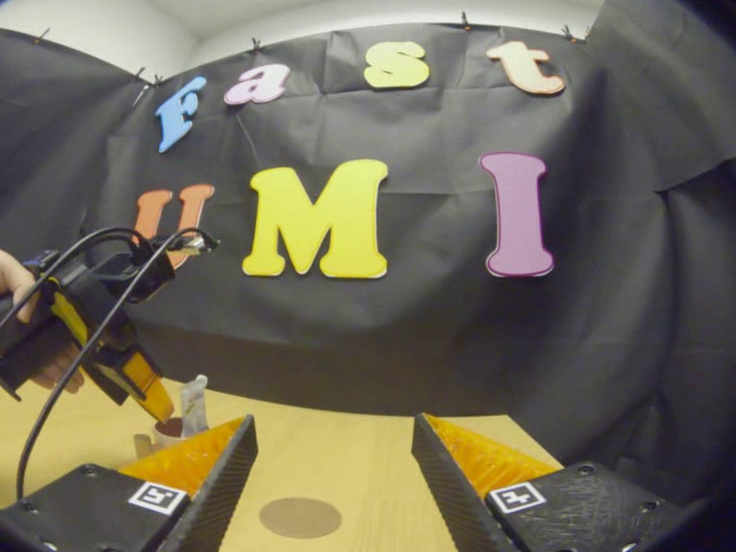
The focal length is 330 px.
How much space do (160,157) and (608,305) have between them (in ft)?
4.659

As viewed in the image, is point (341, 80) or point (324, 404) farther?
point (341, 80)

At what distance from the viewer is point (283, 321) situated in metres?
0.712

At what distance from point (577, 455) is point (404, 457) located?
481mm

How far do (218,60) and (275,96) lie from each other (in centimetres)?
47.8

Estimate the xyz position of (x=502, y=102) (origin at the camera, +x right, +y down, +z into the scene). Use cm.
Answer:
(36.7, -51.6, 68.1)

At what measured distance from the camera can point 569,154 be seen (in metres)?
0.611

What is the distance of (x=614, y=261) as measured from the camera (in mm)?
568

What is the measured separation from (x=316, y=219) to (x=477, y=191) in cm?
37.1

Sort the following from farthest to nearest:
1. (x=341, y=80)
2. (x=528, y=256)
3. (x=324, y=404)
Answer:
1. (x=341, y=80)
2. (x=324, y=404)
3. (x=528, y=256)

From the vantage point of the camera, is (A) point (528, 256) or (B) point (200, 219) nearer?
(A) point (528, 256)

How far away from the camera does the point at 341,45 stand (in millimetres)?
790

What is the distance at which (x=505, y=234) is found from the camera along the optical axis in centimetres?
61.8

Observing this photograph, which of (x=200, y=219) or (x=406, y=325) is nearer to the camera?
(x=406, y=325)

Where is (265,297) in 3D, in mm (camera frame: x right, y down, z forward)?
(-241, 57, 732)

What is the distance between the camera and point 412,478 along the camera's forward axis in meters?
0.390

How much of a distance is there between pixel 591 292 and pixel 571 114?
519 millimetres

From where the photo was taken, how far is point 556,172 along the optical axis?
0.613 meters

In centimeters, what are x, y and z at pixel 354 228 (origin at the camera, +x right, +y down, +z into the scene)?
(-2.8, -11.9, 70.8)

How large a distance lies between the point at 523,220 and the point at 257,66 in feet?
3.404

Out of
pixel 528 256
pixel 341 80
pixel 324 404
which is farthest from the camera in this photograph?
pixel 341 80

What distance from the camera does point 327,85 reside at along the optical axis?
796mm

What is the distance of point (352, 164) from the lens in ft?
2.398
